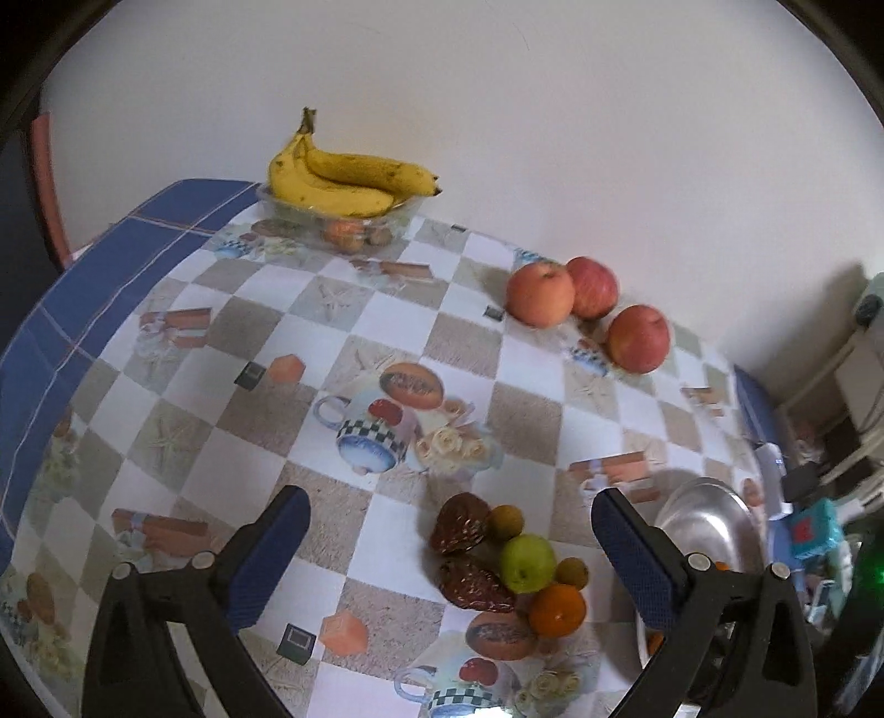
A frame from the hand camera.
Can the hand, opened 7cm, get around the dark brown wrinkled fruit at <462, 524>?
Yep

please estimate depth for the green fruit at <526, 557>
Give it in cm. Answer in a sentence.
From the lens, the green fruit at <526, 557> is about 18.2cm away.

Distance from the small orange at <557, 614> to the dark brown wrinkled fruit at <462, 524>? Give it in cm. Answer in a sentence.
Taking depth into account, the dark brown wrinkled fruit at <462, 524> and the small orange at <557, 614> are 8.7cm apart.

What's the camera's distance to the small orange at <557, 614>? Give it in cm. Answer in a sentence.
The scene depth at the small orange at <557, 614> is 17.1cm.

